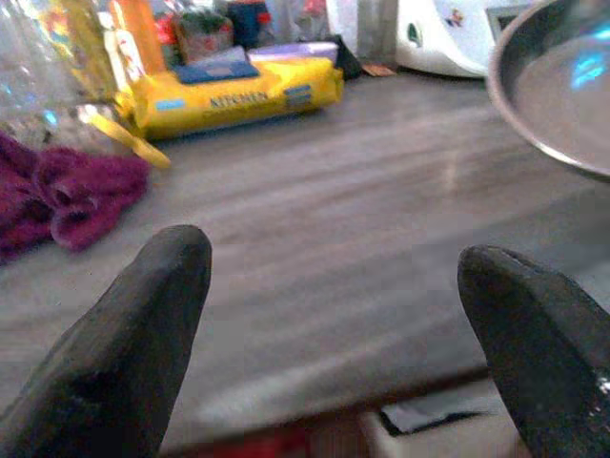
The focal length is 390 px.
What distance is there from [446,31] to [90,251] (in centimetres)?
48.6

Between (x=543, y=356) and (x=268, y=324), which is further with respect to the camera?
(x=268, y=324)

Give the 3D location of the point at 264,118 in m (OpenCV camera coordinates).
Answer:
(-0.048, -0.121, 0.421)

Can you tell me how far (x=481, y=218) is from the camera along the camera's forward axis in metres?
0.220

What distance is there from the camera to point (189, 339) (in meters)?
0.086

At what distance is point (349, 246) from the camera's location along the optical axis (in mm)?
209

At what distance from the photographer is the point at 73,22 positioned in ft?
1.756

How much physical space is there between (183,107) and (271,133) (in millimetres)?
93

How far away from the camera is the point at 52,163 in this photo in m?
0.257

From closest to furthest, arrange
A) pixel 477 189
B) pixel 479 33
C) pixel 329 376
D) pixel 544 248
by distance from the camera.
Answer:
pixel 329 376 < pixel 544 248 < pixel 477 189 < pixel 479 33

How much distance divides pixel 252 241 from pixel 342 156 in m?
0.133

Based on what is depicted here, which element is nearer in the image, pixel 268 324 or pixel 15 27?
pixel 268 324

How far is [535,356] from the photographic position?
0.070 meters

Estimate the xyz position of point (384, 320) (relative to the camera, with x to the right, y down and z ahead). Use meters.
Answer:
(0.032, 0.038, 0.163)

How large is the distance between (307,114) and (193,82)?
4.82 inches

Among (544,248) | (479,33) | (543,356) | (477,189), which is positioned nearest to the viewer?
(543,356)

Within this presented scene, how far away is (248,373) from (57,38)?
61.2cm

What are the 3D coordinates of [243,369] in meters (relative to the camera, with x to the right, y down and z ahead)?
(-0.025, 0.054, 0.149)

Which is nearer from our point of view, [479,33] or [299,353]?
[299,353]

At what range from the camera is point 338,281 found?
0.185m

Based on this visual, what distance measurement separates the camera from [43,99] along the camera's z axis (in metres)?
0.572

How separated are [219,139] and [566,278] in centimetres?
34.6

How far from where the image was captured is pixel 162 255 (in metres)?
0.081
